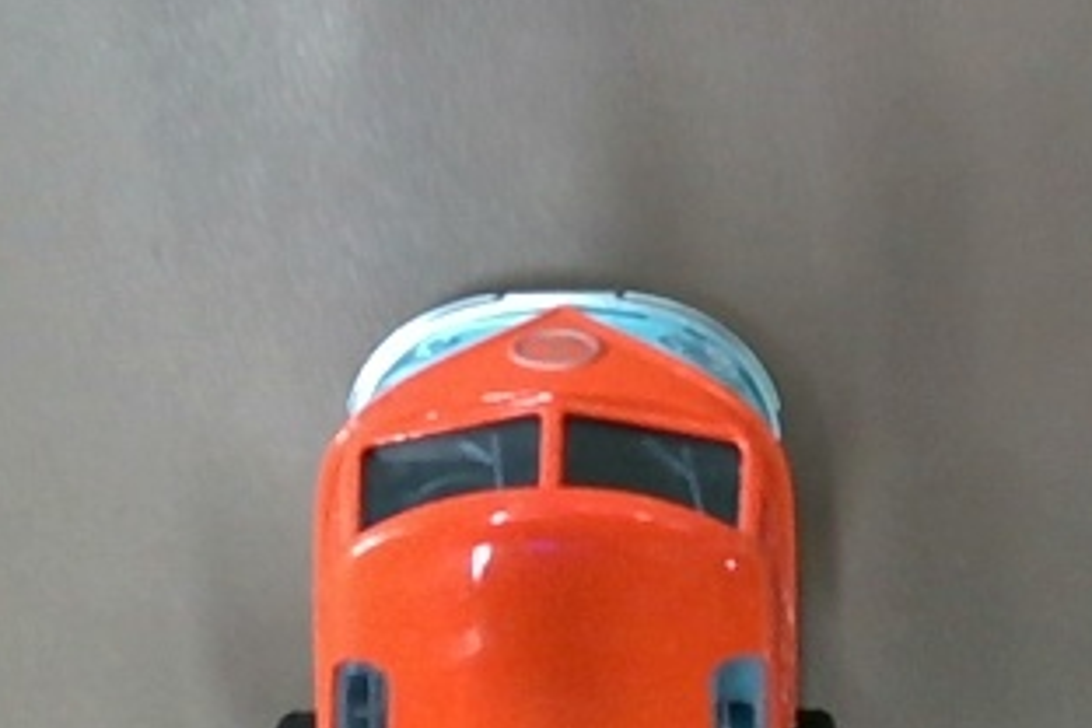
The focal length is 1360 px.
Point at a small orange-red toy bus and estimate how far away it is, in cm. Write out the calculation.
Location: (551, 498)
Opposite edges: (316, 691), (796, 691)
Size in pixels = 796 - 316 = 480 px
Physical size ≈ 4.5 cm
Distance from the camera = focal length * physical size / size in pixels = 1360 * 4.5 / 480 = 12.8 cm
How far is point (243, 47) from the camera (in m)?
0.163
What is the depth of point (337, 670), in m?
0.124
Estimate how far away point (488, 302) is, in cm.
16.0
